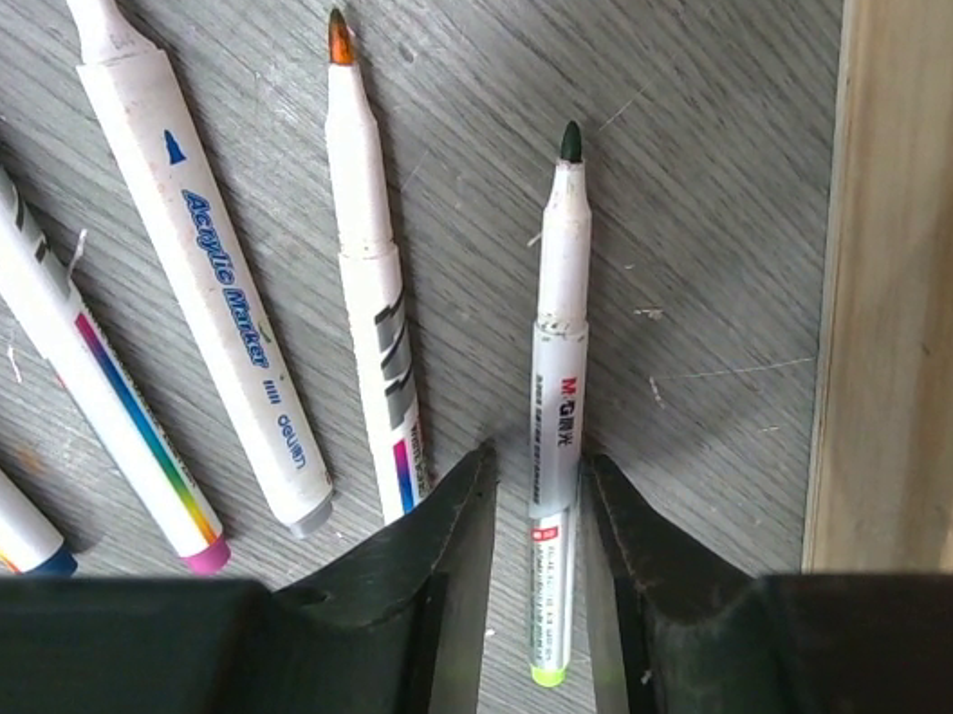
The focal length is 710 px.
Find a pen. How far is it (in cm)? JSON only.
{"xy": [129, 76], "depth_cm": 10.1}
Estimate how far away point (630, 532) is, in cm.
9.6
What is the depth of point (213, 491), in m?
0.153
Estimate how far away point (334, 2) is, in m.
0.104
